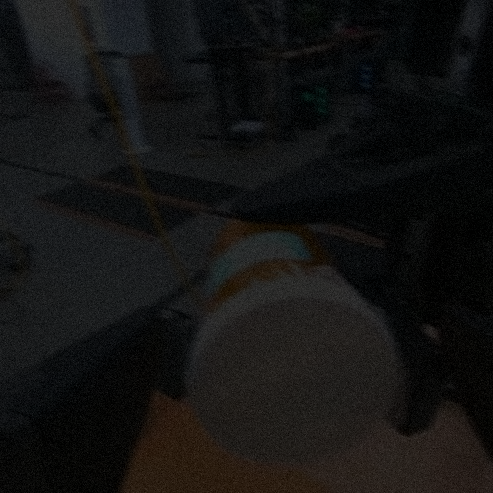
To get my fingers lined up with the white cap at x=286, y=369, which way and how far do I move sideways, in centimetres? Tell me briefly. Should be 0.5 cm left.
